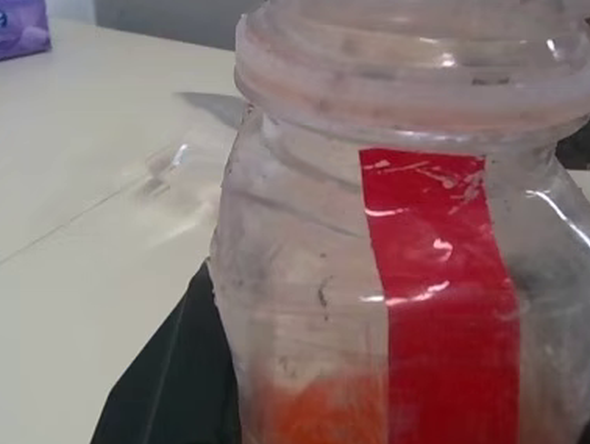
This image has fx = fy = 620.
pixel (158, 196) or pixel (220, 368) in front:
pixel (220, 368)
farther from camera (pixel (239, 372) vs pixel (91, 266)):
pixel (91, 266)
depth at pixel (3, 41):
64.7 centimeters
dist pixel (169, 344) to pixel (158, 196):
33.8 centimeters
